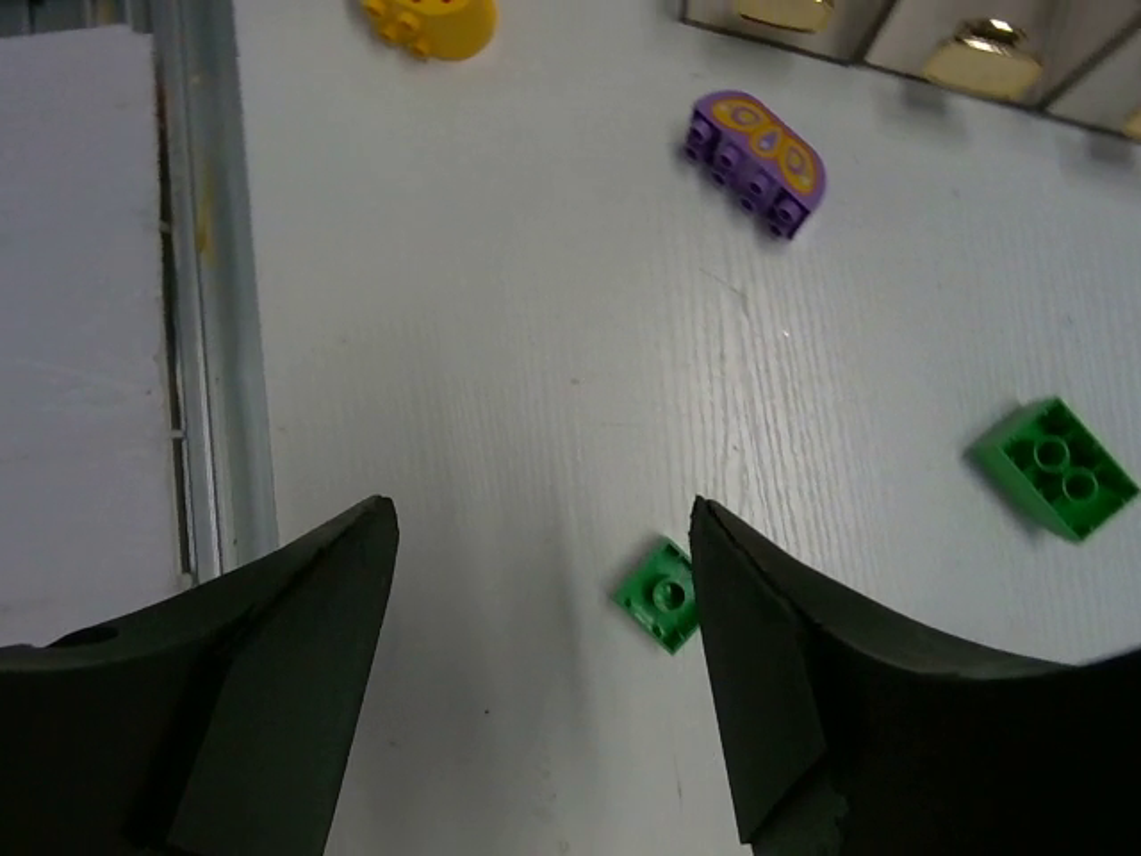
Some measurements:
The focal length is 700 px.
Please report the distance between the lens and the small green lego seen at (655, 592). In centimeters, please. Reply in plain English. The small green lego seen at (655, 592) lies at roughly 27cm from the camera.
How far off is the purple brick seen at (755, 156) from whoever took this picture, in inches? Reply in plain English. The purple brick seen at (755, 156) lies at roughly 11in from the camera.
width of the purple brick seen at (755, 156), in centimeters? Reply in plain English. The purple brick seen at (755, 156) is approximately 3cm in width.
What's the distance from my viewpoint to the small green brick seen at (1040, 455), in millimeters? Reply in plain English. The distance between the lens and the small green brick seen at (1040, 455) is 273mm.
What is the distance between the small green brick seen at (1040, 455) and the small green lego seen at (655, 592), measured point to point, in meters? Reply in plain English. Straight-line distance, the small green brick seen at (1040, 455) to the small green lego seen at (655, 592): 0.16m.
